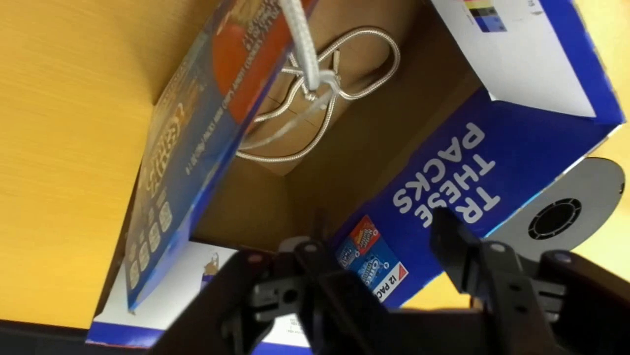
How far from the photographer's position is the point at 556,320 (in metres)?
0.117

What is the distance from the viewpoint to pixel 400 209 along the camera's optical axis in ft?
0.898

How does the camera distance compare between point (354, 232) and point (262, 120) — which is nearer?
point (354, 232)

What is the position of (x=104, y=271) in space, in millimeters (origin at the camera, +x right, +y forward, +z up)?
(-281, 476, -121)

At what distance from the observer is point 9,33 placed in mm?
300

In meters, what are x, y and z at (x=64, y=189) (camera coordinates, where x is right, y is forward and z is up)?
(-0.275, 0.393, -0.011)

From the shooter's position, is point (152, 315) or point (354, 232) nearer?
point (152, 315)

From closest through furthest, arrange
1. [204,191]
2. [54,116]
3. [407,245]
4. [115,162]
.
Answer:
1. [204,191]
2. [407,245]
3. [54,116]
4. [115,162]

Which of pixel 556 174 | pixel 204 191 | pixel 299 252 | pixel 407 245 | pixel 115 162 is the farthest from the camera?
pixel 115 162

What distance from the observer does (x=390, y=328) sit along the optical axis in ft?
0.259

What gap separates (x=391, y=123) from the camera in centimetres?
32.3

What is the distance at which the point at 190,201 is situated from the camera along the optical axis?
6.72 inches

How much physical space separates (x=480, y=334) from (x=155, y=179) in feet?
0.638

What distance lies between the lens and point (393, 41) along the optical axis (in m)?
0.347

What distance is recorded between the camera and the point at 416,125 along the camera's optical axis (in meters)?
0.295

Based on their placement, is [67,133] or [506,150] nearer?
[506,150]

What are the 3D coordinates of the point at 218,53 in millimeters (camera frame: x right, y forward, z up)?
(-52, 192, 67)

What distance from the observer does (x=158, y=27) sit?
320mm

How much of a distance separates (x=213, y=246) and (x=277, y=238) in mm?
66

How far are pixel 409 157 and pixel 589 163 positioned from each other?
322 millimetres

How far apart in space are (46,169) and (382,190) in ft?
1.133

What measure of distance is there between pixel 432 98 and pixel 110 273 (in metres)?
0.266

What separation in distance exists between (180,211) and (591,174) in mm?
518
